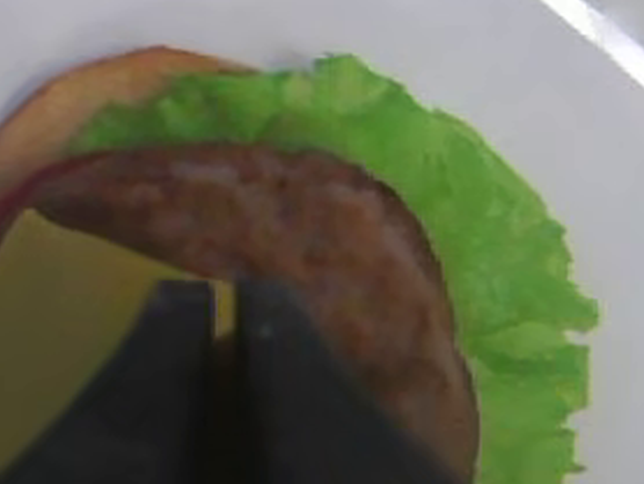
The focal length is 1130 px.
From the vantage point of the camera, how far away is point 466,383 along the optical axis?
18.7cm

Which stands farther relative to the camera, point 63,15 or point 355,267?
point 63,15

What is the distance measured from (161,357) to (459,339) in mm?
113

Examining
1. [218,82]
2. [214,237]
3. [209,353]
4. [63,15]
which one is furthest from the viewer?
[63,15]

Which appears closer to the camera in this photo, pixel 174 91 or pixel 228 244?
pixel 228 244

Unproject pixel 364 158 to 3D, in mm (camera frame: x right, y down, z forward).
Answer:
(8, -15, 199)

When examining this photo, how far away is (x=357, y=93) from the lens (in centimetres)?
20.1

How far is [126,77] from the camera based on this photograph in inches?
8.17

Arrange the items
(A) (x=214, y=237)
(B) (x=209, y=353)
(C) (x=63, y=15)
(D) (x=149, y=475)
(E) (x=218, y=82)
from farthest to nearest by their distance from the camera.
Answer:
(C) (x=63, y=15), (E) (x=218, y=82), (A) (x=214, y=237), (B) (x=209, y=353), (D) (x=149, y=475)

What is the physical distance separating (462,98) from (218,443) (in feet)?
0.408

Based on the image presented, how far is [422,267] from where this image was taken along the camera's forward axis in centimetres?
18.6

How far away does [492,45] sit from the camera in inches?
8.73

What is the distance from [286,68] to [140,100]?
0.033m

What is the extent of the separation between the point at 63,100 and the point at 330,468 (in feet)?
0.468

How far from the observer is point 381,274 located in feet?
0.604

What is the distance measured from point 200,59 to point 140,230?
0.043m

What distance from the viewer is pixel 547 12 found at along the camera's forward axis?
22.1 cm

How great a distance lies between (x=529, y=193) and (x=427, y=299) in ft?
0.113

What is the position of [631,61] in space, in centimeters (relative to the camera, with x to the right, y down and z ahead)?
(5.9, -3.5, 22.1)

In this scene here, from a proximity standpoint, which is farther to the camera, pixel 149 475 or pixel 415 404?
pixel 415 404

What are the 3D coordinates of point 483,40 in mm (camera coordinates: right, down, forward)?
(31, -39, 222)

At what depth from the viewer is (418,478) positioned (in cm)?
8.1

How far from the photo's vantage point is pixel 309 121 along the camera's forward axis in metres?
0.201
